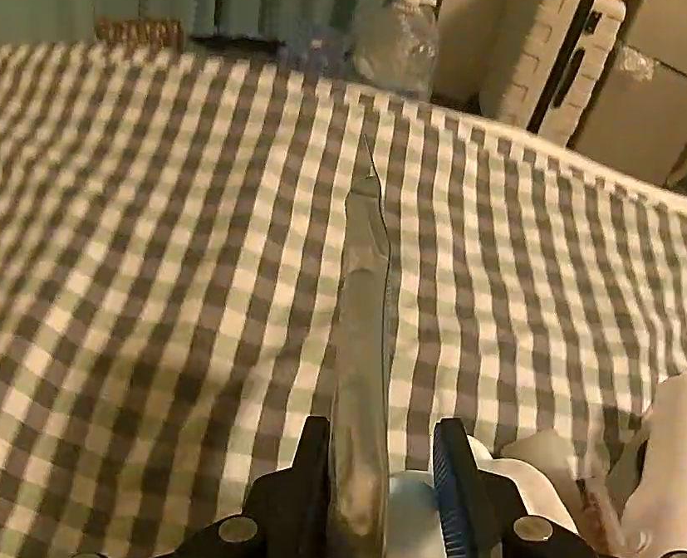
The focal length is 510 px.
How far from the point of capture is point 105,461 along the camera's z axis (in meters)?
0.157

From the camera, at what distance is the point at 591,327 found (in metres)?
0.236

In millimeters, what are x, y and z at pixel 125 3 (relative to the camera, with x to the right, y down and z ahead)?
(-669, -834, 1287)

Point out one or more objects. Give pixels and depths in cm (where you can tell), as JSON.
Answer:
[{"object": "blister pack", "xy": [361, 367]}, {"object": "checked worktop", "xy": [69, 251], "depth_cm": 20.6}]

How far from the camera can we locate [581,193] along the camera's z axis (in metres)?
0.295

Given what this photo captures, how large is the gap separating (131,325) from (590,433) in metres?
0.196

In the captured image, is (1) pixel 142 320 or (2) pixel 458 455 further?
(1) pixel 142 320

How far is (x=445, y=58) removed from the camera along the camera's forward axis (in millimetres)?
1727

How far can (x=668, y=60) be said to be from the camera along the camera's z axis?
4.003 feet

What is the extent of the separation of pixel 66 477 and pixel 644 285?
0.994ft

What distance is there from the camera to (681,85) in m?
1.263

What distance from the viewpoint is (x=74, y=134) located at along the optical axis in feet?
0.833

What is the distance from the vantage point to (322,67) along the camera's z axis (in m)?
1.366

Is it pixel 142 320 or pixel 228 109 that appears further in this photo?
pixel 228 109

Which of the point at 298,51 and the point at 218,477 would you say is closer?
the point at 218,477

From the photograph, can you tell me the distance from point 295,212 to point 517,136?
7.09 inches

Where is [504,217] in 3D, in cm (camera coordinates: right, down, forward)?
(8.9, -3.5, 27.5)

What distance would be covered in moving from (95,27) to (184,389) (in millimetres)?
1392
